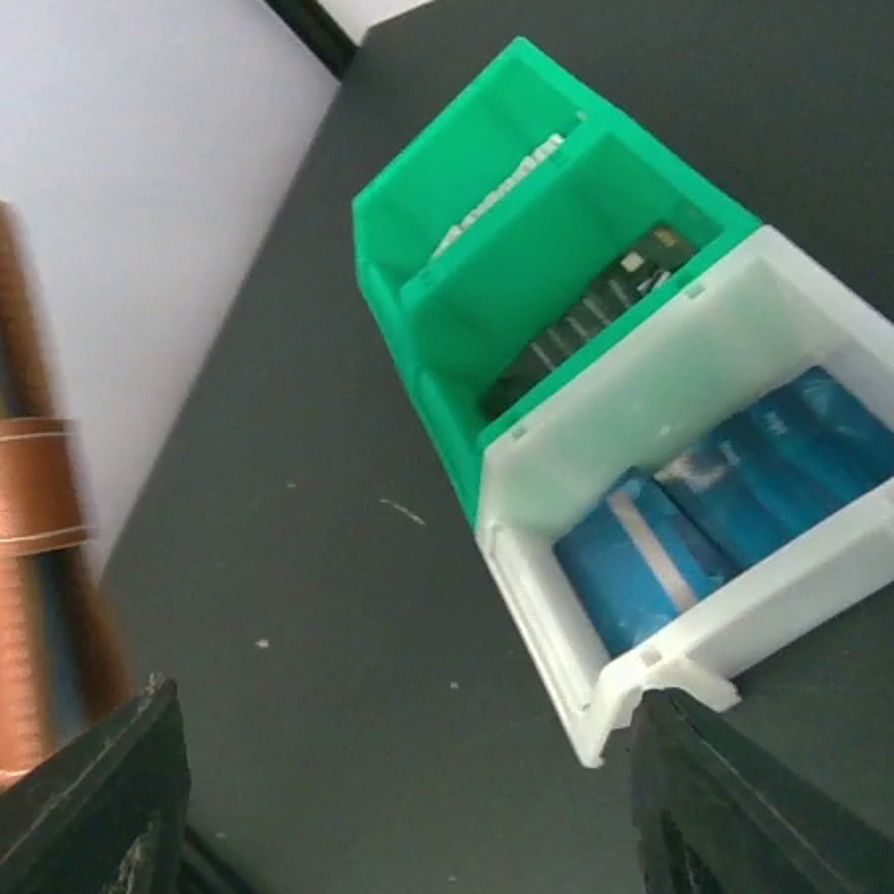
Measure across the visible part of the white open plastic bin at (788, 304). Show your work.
Real span ≈ 12.8 cm
Edges: (607, 353), (822, 620)
Span in pixels = √((822 - 607)² + (620 - 353)²) = 343 px
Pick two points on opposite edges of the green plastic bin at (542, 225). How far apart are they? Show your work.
Real span ≈ 18.0 cm
Edges: (400, 374), (640, 127)
Span in pixels = √((640 - 400)² + (374 - 127)²) = 344 px
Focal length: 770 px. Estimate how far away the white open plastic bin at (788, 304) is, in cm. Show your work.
Depth = focal length · real span / span in pixels = 770 · 12.8 / 343 = 28.7 cm
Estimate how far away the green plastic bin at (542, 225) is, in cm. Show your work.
Depth = focal length · real span / span in pixels = 770 · 18.0 / 344 = 40.3 cm
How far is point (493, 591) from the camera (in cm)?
40.0
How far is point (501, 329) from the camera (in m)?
0.433
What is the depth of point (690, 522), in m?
0.327
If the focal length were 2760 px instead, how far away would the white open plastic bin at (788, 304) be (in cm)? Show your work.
Depth = focal length · real span / span in pixels = 2760 · 12.8 / 343 = 103.0 cm
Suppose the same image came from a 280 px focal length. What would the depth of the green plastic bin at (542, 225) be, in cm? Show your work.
Depth = focal length · real span / span in pixels = 280 · 18.0 / 344 = 14.7 cm
